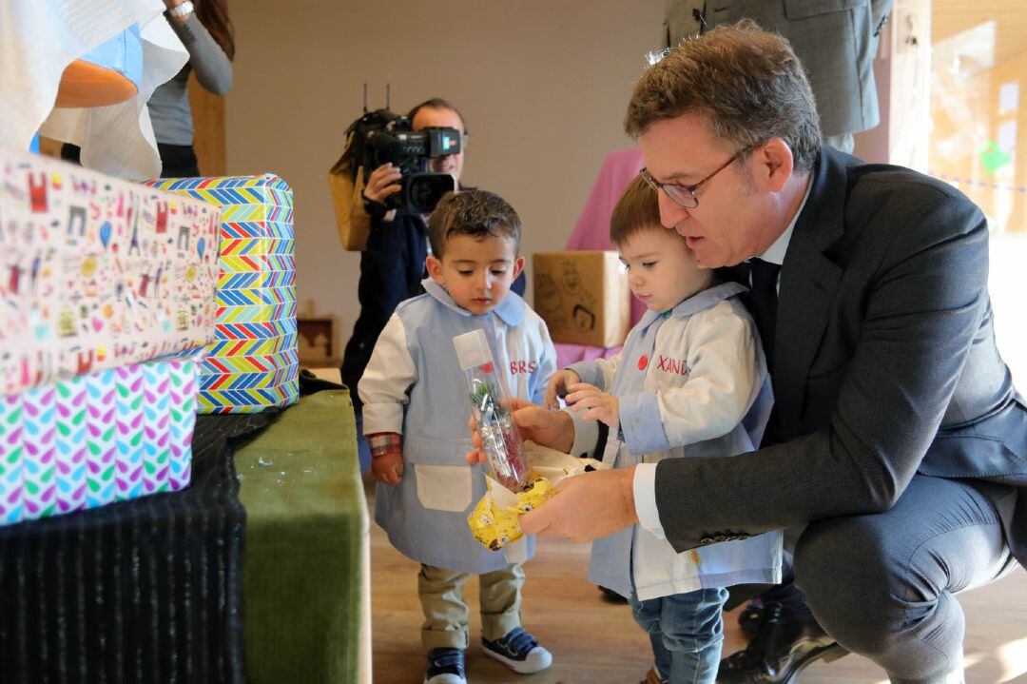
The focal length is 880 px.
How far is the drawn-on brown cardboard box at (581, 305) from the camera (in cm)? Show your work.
Edges: (532, 298), (631, 298)
Real span ≈ 26.3 cm
Apparent span = 631 − 532 = 99 px
Depth = focal length × real span ÷ apparent span = 880 × 26.3 ÷ 99 = 233.8 cm
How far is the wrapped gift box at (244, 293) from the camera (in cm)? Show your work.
Edges: (223, 175), (235, 412)
Real span ≈ 30.2 cm
Apparent span = √((235 − 223)² + (412 − 175)²) = 237 px
Depth = focal length × real span ÷ apparent span = 880 × 30.2 ÷ 237 = 112.1 cm
